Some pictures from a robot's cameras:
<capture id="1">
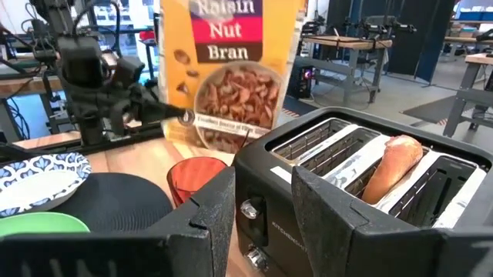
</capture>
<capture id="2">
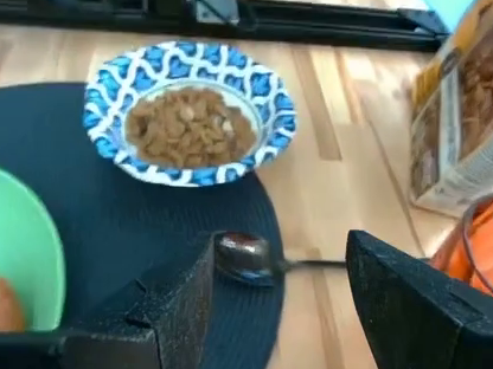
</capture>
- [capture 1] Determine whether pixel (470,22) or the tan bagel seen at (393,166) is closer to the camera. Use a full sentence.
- Pixel (470,22) and the tan bagel seen at (393,166) differ in depth, and the closer of them is the tan bagel seen at (393,166).
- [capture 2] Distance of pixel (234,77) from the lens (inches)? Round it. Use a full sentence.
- The camera is separated from pixel (234,77) by 16 inches.
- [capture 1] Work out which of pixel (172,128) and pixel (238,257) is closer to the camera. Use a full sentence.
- Pixel (172,128) and pixel (238,257) differ in depth, and the closer of them is pixel (238,257).
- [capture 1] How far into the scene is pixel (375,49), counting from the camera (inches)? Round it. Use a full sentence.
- The camera depth at pixel (375,49) is 134 inches.
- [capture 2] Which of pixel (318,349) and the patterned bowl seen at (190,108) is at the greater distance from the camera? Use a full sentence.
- Comparing pixel (318,349) with the patterned bowl seen at (190,108), the object at greater depth is the patterned bowl seen at (190,108).
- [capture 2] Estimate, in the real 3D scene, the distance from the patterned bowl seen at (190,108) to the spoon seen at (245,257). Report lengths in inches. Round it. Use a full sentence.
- The actual distance between the patterned bowl seen at (190,108) and the spoon seen at (245,257) is close to 7 inches.
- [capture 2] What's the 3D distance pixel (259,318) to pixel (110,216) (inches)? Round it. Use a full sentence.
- A straight line from pixel (259,318) to pixel (110,216) would be 6 inches long.
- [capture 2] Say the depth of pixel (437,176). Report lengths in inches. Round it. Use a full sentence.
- The estimated depth of pixel (437,176) from the camera is 13 inches.
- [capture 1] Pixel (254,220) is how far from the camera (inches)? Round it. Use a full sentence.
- From where the picture was taken, pixel (254,220) is about 12 inches away.
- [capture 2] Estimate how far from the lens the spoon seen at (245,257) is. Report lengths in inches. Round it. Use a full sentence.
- In camera coordinates, the spoon seen at (245,257) has a depth of 11 inches.
